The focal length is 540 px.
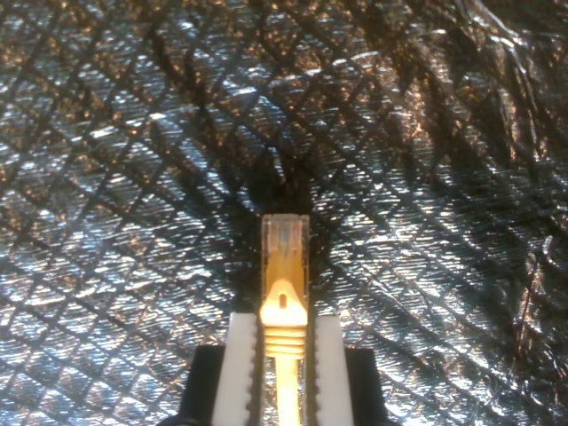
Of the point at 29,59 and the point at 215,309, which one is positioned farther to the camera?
the point at 215,309

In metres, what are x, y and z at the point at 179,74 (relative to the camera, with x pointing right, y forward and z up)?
(-0.025, 0.123, 0.031)

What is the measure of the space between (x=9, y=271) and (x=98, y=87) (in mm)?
52

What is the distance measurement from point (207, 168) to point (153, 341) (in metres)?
0.051

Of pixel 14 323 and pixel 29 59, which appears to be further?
pixel 14 323

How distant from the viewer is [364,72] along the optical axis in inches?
4.97

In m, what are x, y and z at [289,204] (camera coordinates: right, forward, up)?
(0.000, 0.136, 0.002)

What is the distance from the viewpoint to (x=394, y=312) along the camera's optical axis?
149 mm

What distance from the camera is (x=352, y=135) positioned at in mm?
131

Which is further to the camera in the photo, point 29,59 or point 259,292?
point 259,292

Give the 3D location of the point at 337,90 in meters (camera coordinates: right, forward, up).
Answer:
(0.011, 0.127, 0.028)

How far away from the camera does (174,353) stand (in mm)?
148

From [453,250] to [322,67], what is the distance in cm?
6.0

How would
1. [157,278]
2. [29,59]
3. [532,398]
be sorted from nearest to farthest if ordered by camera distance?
[29,59], [157,278], [532,398]

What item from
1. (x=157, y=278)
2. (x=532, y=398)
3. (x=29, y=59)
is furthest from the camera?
(x=532, y=398)

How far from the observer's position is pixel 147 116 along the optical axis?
125 mm

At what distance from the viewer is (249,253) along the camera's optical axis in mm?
140

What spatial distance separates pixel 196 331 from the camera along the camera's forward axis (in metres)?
0.146

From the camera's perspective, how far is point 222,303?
0.474 ft

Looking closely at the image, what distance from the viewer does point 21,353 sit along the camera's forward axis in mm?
143

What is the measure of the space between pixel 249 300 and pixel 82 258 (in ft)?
0.143

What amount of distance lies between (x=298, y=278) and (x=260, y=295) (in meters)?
0.020

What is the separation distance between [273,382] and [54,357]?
2.31 inches
